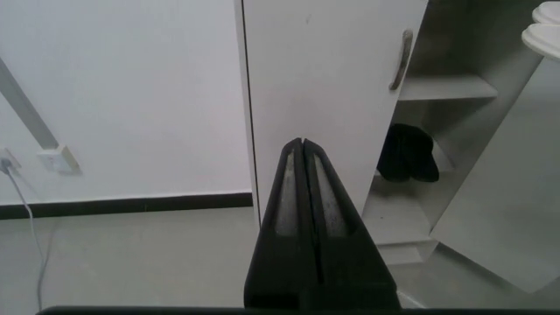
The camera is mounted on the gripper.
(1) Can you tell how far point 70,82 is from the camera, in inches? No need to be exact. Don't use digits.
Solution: Twenty-six inches.
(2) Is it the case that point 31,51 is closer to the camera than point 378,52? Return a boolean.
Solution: False
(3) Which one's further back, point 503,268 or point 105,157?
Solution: Point 105,157.
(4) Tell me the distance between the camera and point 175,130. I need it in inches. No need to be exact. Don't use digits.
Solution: Thirty inches.
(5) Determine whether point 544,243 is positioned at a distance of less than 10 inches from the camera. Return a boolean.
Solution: False
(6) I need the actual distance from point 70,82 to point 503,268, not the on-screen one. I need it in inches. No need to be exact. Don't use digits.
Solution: Forty-three inches.
